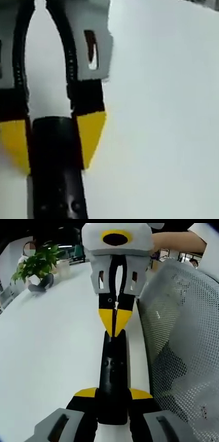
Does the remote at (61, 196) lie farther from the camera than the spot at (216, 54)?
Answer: no
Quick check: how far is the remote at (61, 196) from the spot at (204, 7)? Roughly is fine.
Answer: roughly 0.87 m
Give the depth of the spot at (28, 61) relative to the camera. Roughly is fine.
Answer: roughly 0.27 m
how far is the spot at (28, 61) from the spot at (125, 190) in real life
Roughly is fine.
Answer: roughly 0.21 m
